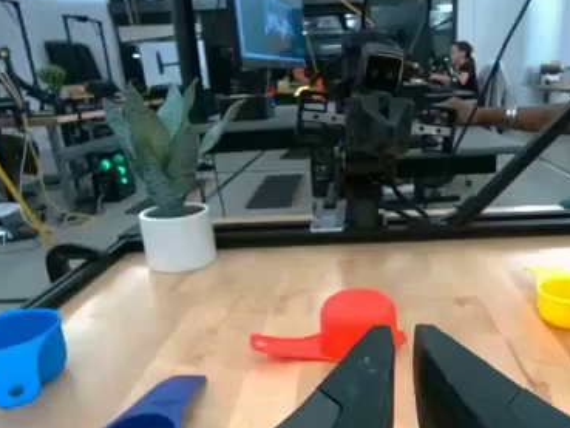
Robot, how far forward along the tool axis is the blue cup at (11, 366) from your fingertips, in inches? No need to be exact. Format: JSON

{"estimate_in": 9}

